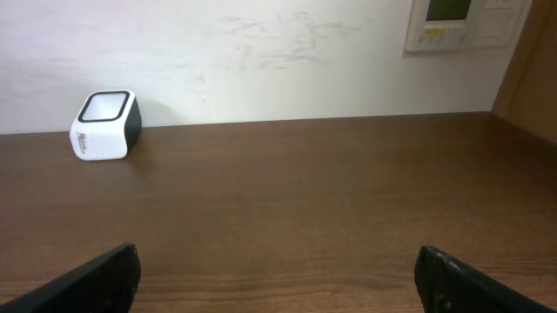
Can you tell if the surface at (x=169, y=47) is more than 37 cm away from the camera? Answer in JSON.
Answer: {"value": true}
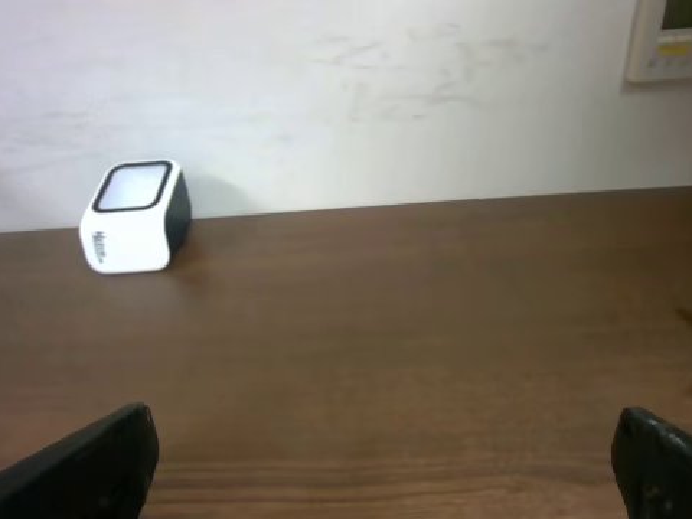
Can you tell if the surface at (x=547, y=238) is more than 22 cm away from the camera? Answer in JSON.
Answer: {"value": true}
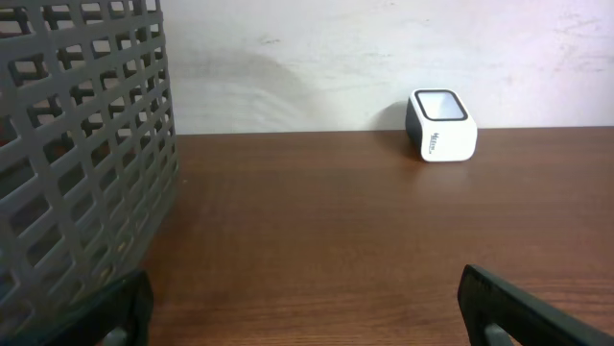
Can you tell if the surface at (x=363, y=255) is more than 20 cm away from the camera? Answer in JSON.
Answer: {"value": true}
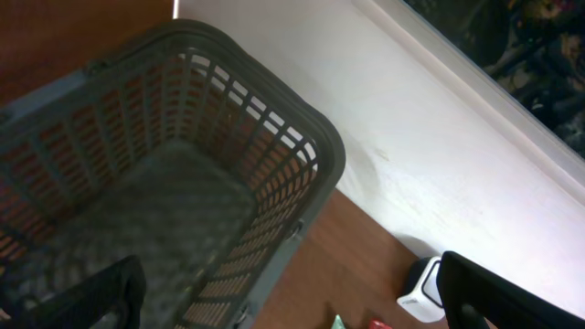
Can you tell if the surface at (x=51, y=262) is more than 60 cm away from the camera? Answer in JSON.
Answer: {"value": false}
